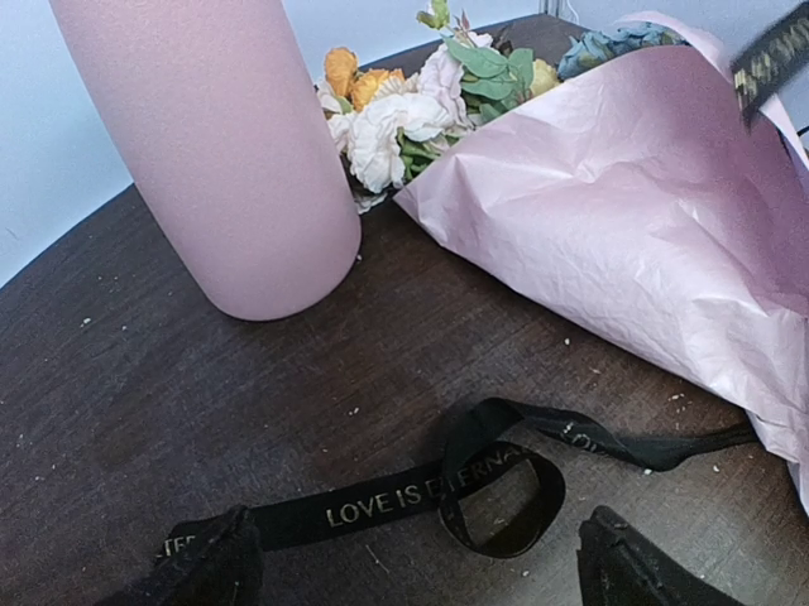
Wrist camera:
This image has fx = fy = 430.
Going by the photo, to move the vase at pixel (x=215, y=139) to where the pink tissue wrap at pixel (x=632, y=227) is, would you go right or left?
Right
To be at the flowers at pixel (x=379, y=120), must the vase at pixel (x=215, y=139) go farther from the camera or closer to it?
Farther
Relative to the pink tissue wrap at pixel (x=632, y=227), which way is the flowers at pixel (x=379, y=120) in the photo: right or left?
Left
